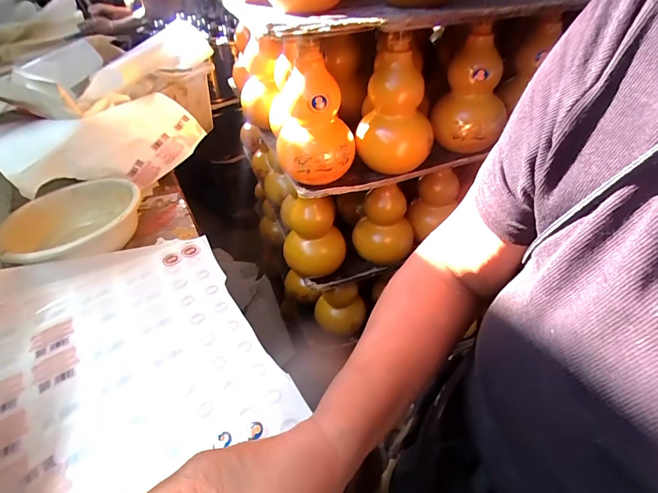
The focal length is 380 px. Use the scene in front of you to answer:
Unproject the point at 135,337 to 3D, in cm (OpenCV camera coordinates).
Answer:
(-21.9, 10.4, 43.1)

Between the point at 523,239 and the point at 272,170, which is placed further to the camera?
the point at 272,170

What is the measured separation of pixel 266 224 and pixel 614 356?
866 mm

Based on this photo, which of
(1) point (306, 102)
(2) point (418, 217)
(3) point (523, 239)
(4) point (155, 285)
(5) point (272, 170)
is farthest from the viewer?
(5) point (272, 170)

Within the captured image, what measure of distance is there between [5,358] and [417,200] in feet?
1.984

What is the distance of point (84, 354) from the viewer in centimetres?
41.8

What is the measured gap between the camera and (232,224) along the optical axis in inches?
58.59

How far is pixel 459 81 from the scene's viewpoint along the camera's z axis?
1.646 feet

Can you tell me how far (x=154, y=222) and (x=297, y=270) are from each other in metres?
0.247

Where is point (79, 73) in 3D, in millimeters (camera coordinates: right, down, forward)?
(-566, -393, 862)

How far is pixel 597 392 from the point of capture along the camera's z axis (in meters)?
0.172

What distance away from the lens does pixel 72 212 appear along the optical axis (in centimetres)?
59.5

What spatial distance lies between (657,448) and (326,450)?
156mm

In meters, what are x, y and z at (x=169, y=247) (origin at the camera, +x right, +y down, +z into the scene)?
(-0.231, 0.002, 0.551)

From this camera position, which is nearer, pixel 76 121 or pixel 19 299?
pixel 19 299

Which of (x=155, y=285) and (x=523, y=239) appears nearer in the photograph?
(x=523, y=239)

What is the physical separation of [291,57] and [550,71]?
0.383 m

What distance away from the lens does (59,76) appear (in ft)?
2.867

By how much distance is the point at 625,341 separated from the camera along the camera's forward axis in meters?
0.165

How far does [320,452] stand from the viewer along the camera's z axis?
0.726 ft

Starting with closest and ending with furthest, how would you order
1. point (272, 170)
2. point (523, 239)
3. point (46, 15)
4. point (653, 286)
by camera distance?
1. point (653, 286)
2. point (523, 239)
3. point (272, 170)
4. point (46, 15)

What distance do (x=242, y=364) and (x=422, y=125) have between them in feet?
1.191

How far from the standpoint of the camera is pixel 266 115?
2.144 ft
